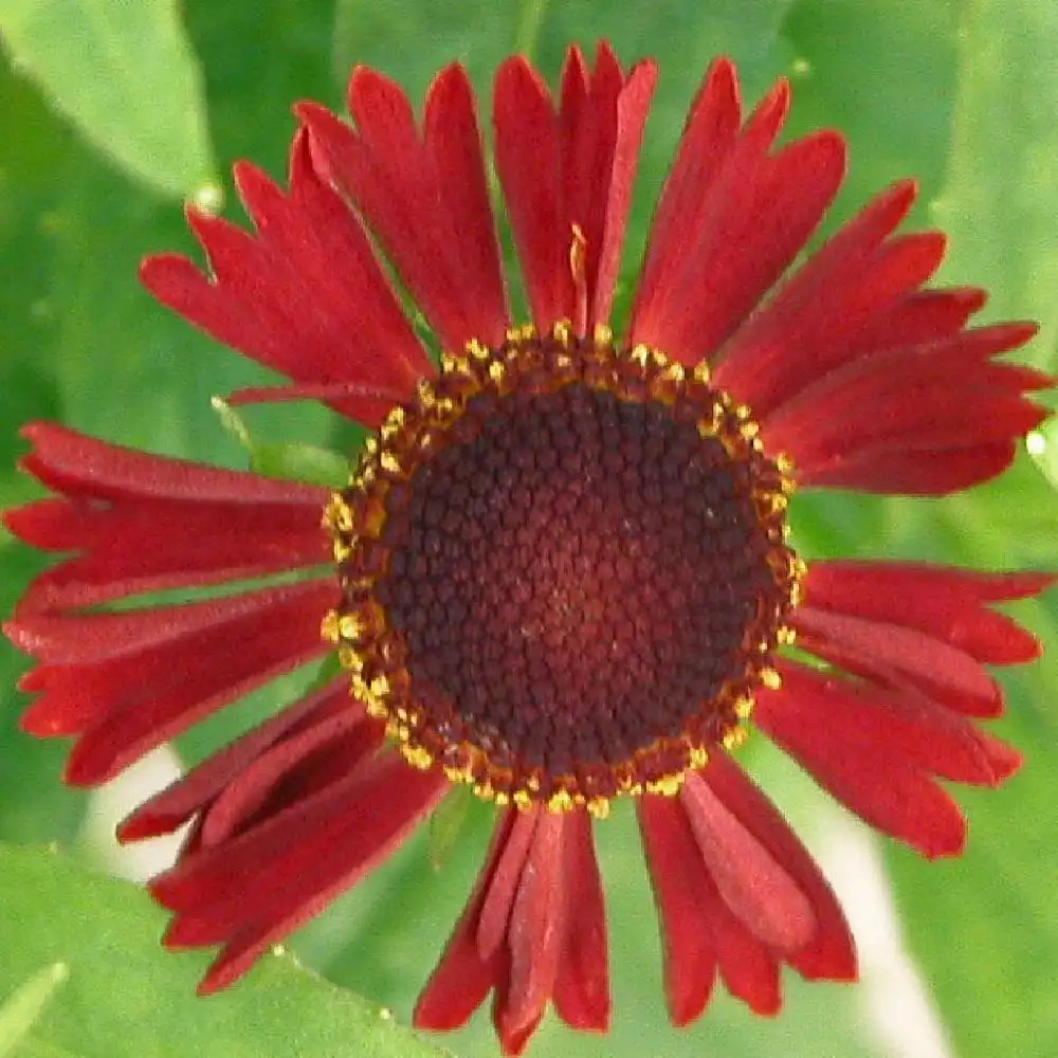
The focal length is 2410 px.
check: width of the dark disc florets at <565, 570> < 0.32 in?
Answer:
No.
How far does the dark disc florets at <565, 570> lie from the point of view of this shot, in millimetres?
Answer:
97 mm.
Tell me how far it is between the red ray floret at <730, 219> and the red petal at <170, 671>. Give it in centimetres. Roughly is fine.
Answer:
3 cm.
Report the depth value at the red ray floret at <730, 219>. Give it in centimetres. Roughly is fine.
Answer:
10 cm.
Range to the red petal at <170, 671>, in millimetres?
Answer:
100 mm.
